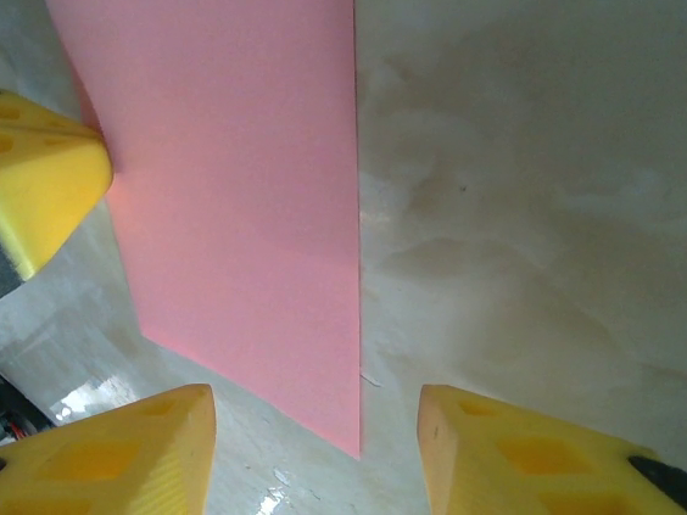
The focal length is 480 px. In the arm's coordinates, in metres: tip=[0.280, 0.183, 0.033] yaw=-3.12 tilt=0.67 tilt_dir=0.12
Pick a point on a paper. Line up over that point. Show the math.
Paper: pixel (210, 45)
Where the gripper would land: (380, 342)
Gap right in the image ≈ -0.045 m
Gap up in the image ≈ 0.060 m
Image right, in the arm's axes = (cos(yaw), sin(yaw)) = (cos(-3.12), sin(-3.12)) = (-1.000, -0.022)
Image up, in the arm's axes = (-sin(yaw), cos(yaw)) = (0.022, -1.000)
Move = gap right × image right + gap up × image up = -0.045 × (-1.000, -0.022) + 0.060 × (0.022, -1.000) = (0.046, -0.059) m
Goal = tip + move = (0.280, 0.183) + (0.046, -0.059) = (0.326, 0.124) m
Length of the move = √(0.046² + (-0.059)²) = 0.075 m
Lined up before moving (within 0.02 m)? 0.075 ≥ 0.02, so no
